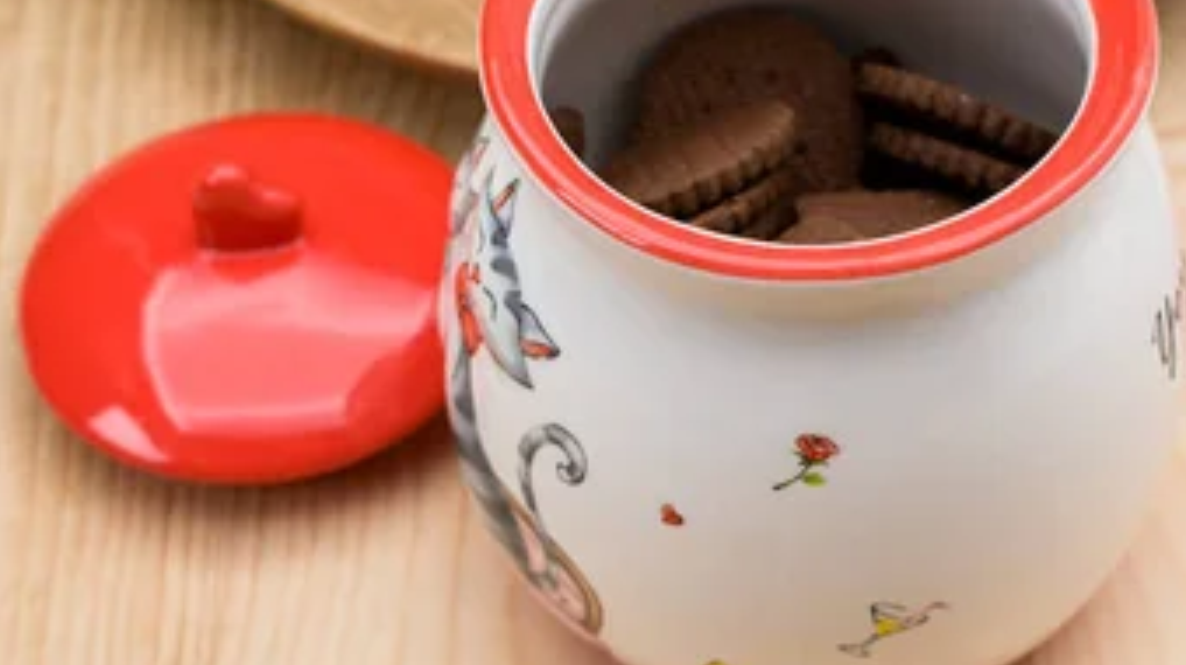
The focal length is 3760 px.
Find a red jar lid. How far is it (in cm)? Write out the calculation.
Position in the image: (246, 299)
Endpoints: (29, 362), (442, 243)
Apparent span = sqrt((442 - 29)^2 + (362 - 243)^2) = 430 px
Actual span ≈ 9.1 cm
Distance = focal length * actual span / apparent span = 3760 * 9.1 / 430 = 79.6 cm
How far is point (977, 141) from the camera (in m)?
0.74
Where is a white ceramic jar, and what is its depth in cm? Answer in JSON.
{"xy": [820, 365], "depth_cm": 66.6}
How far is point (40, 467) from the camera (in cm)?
79.9
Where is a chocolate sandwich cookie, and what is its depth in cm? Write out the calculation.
Position in the image: (757, 75)
Endpoints: (655, 54), (858, 117)
Apparent span = sqrt((858 - 655)^2 + (117 - 54)^2) = 213 px
Actual span ≈ 4.3 cm
Distance = focal length * actual span / apparent span = 3760 * 4.3 / 213 = 75.9 cm
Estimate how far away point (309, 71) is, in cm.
86.8
